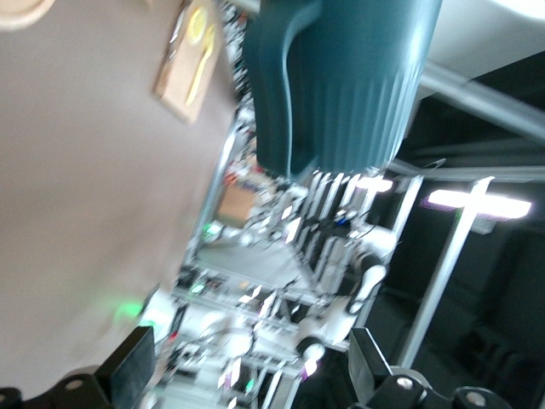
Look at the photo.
[INFO] lateral correction for the cup at 341,77: Right.
